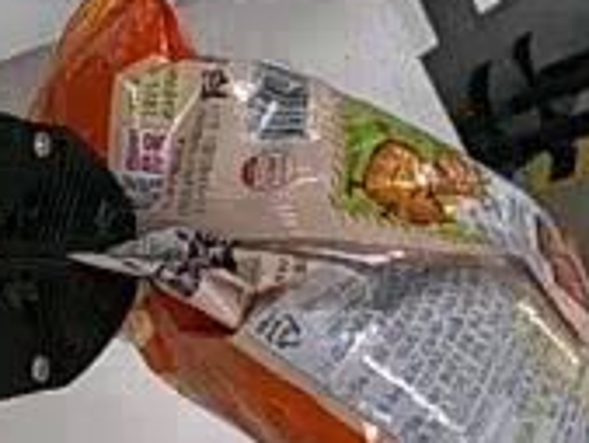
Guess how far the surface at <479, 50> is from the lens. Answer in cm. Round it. 227cm
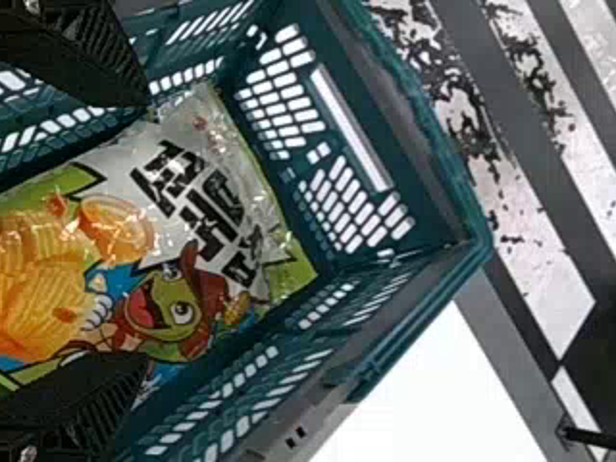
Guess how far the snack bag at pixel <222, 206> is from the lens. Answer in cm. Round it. 28cm
